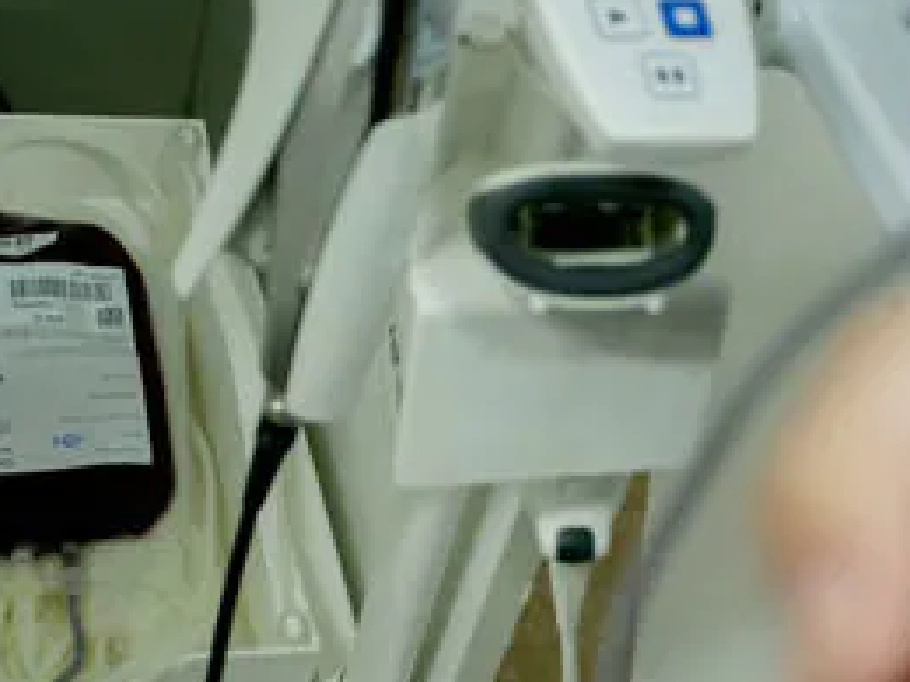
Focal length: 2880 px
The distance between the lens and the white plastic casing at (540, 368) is 94 centimetres.
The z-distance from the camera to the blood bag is 118 centimetres.
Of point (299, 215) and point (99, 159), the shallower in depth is point (299, 215).
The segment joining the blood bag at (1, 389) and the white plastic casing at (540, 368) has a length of 33 centimetres.
